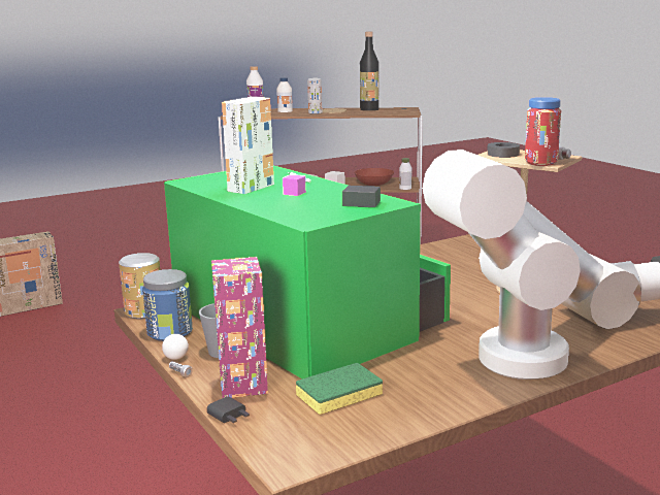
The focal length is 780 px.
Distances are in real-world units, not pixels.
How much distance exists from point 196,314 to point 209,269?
0.125m

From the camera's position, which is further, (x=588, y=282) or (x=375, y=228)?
(x=588, y=282)

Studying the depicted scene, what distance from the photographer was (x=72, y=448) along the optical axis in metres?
2.428

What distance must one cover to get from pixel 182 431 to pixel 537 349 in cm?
156.0

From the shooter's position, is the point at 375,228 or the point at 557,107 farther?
the point at 557,107

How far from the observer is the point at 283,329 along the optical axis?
4.114 feet

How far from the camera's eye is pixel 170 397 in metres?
2.716

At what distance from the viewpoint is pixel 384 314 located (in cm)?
129.3

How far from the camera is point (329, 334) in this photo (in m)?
1.226

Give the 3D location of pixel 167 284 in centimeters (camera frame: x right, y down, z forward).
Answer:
(-28.0, 6.3, 135.8)

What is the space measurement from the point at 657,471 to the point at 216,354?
151.4 cm

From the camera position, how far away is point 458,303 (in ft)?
4.996

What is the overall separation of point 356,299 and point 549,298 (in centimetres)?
30.0

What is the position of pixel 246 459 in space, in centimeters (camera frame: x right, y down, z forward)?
(-10.9, 27.9, 102.9)

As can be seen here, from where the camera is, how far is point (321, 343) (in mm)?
1220

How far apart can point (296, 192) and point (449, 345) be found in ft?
1.230

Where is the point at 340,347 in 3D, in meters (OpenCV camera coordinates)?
(0.017, 0.159, 1.248)

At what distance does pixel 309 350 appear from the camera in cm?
121.1

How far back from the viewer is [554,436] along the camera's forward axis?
2403 mm

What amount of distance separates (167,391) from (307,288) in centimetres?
172.6
